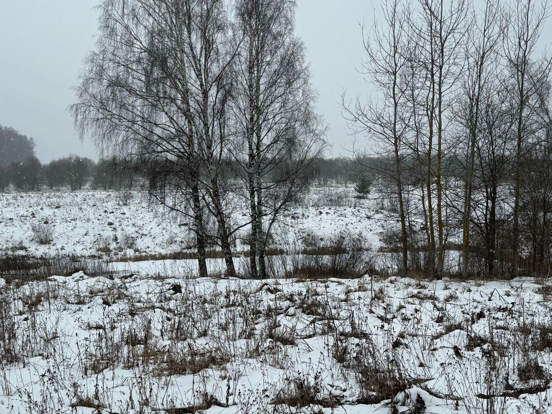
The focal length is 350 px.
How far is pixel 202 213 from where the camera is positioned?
1159 centimetres

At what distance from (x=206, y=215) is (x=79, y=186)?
3492cm

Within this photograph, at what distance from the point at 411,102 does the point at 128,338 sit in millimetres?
9579

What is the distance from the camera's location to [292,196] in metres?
10.7

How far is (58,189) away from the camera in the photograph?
39.1 metres

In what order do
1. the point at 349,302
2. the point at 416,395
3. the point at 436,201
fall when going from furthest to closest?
the point at 436,201
the point at 349,302
the point at 416,395

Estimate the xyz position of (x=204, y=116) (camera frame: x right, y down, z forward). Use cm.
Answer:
(-221, -279, 1087)

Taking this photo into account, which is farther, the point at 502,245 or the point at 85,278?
the point at 502,245

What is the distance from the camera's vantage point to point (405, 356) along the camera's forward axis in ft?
12.8

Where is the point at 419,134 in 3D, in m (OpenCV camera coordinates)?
(4.19, -2.11, 10.20)

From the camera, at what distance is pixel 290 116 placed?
1120cm

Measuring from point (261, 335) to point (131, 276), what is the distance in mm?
6051

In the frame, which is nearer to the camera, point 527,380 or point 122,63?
point 527,380

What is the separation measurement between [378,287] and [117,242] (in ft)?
56.5

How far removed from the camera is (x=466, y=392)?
9.94ft

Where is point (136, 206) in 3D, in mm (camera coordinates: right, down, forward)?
(-10786, -52, 27488)

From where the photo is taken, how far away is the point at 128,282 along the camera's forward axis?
27.1 ft

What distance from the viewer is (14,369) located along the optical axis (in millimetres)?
3796

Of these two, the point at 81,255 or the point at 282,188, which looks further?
the point at 81,255

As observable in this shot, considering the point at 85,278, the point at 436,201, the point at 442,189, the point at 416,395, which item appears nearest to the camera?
the point at 416,395

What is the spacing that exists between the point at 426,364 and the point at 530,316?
251 centimetres

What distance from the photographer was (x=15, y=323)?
495 centimetres

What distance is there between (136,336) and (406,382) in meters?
3.19
